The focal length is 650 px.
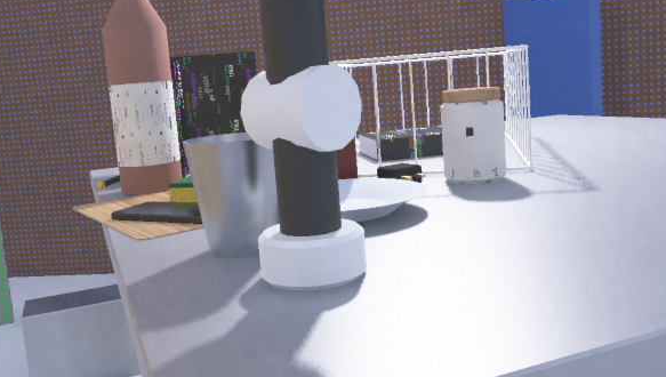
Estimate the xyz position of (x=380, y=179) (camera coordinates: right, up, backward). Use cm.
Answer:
(5.5, 1.0, -75.3)

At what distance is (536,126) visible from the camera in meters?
1.430

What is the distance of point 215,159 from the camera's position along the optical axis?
0.519m

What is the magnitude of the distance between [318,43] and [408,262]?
179 mm

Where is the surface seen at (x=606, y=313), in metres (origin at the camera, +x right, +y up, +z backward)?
(0.154, -0.070, -0.371)

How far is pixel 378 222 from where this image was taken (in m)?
0.635

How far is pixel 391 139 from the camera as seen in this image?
105.0 centimetres

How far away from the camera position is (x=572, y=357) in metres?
0.323

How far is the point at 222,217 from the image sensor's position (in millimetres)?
534

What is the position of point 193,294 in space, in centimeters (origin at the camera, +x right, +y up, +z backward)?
(-9.9, -7.5, -46.0)

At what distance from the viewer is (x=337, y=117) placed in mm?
444

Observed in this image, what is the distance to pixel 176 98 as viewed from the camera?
102.9 centimetres

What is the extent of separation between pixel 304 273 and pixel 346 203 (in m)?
0.270

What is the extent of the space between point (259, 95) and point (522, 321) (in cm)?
22.5

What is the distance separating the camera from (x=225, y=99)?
3.722 ft

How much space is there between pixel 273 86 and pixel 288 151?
4.6 cm

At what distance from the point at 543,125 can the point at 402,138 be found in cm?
53.1
